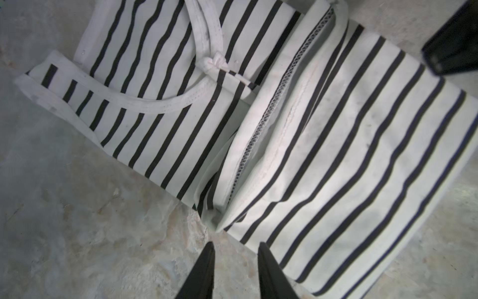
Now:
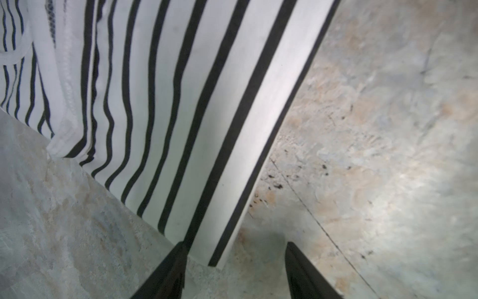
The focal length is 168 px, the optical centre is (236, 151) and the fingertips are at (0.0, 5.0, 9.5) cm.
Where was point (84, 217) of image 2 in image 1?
[144, 261]
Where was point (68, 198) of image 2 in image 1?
[128, 239]
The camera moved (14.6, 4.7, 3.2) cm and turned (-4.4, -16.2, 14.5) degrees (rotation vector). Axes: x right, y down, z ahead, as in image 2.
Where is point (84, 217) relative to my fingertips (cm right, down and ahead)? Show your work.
Same point in image 1: (144, 261)
Lens distortion: small
With the camera's turn undone = (144, 261) rotated by (4.4, 16.2, -14.5) degrees = (225, 247)
Disparity in x = 225 - 84 = 141 px
Pixels from centre = 225 - 236 = -11 px
Depth = (focal length · move right - pixels from centre · move ahead) / disparity = (168 · 14.6 - (-11) · 3.2) / 141 = (2452.8 - (-35.2)) / 141 = 2488 / 141 = 17.6 cm
Right of the camera ≈ -16.0 cm
Down from the camera ≈ 6.5 cm
From the fingertips = (right, down, depth) - fingertips = (-16.0, 6.5, 17.6) - (0.0, 5.0, 9.5) = (-16.0, 1.5, 8.1) cm
Between the fingers? no
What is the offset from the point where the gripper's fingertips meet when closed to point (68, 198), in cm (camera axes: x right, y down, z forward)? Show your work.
Same point in image 1: (128, 239)
Lens distortion: small
With the camera's turn undone = (128, 239) rotated by (4.4, 16.2, -14.5) degrees = (208, 230)
Disparity in x = 208 - 68 = 140 px
Pixels from centre = 208 - 236 = -28 px
Depth = (focal length · move right - pixels from centre · move ahead) / disparity = (168 · 14.6 - (-28) · 3.2) / 140 = (2452.8 - (-89.6)) / 140 = 2542.4 / 140 = 18.2 cm
Right of the camera ≈ -18.3 cm
Down from the camera ≈ 4.7 cm
From the fingertips = (right, down, depth) - fingertips = (-18.3, 4.7, 18.2) - (0.0, 5.0, 9.5) = (-18.3, -0.3, 8.7) cm
Between the fingers? no
